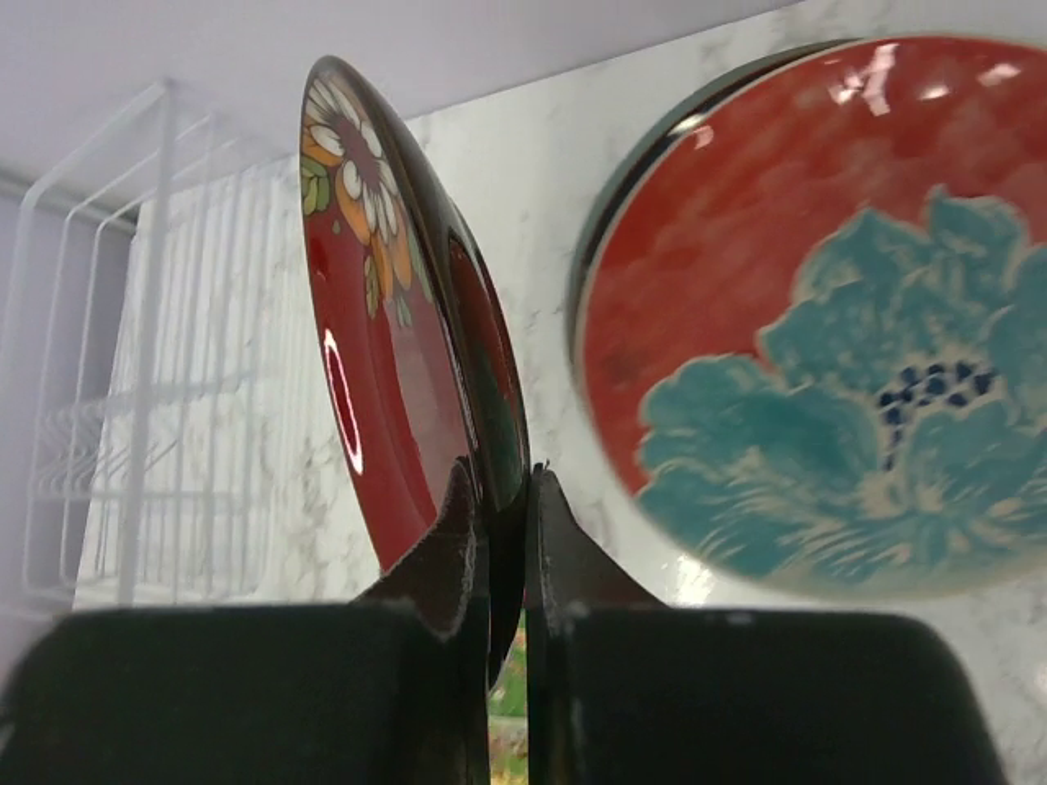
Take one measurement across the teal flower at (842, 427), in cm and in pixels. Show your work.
Actual size ≈ 14.2 cm
Opposite edges: (842, 229), (842, 594)
Size in the image = 594 - 229 = 365 px
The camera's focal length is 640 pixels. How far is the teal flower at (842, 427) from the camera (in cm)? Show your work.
Depth = focal length × actual size / size in the image = 640 × 14.2 / 365 = 24.9 cm
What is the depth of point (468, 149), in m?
0.437
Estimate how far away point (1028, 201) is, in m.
0.216
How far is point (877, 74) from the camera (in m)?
0.246
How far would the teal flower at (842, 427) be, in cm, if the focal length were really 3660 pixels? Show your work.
Depth = focal length × actual size / size in the image = 3660 × 14.2 / 365 = 142.4 cm
